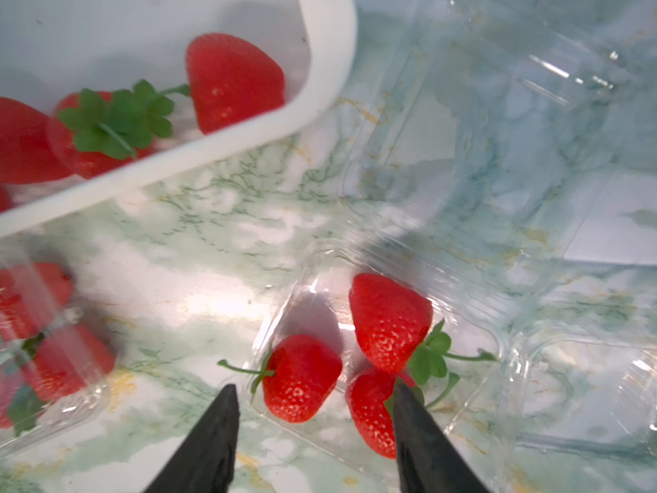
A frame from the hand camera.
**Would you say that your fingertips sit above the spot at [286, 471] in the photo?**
Yes.

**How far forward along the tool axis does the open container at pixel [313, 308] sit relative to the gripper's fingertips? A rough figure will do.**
About 7 centimeters.

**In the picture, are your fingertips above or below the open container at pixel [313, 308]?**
Below.

